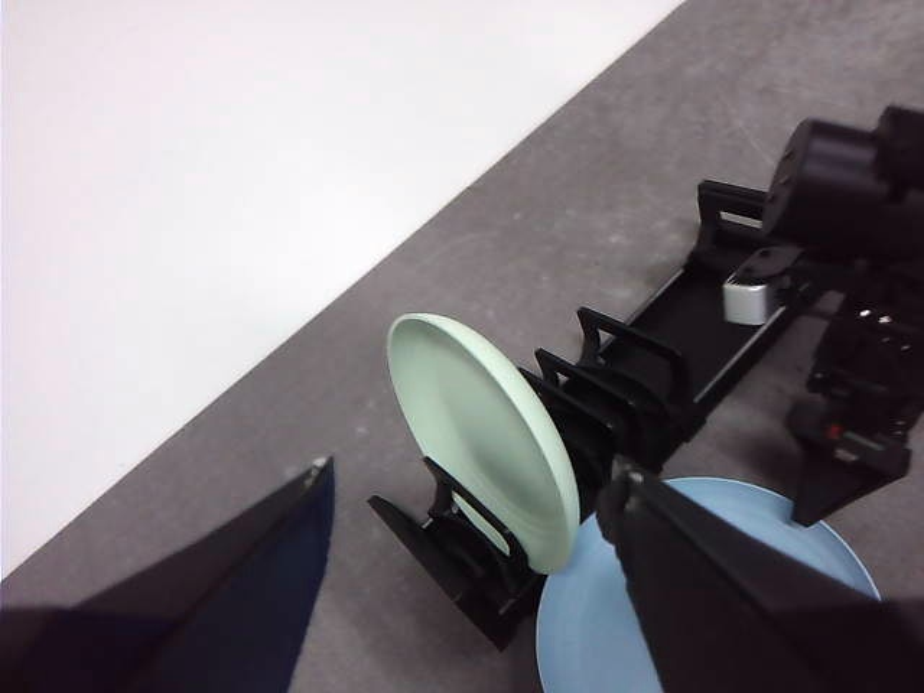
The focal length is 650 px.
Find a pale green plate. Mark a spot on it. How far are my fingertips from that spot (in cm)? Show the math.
Where the fingertips would meet: at (472, 479), depth ≈ 13.3 cm
Pale green plate: at (480, 422), depth ≈ 48.7 cm
Ahead = object depth - fingertip depth = 48.7 - 13.3 = 35.4 cm
Right of the fingertips ≈ 0.5 cm
Down from the fingertips ≈ 2.9 cm
Straight-line distance = √(ahead² + right² + down²) = √(35.4² + 0.5² + 2.9²) = 35.5 cm
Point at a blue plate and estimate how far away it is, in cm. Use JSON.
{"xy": [592, 648], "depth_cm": 43.7}
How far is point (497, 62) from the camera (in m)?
0.843
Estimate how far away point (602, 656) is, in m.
0.431
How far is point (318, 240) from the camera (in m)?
0.787
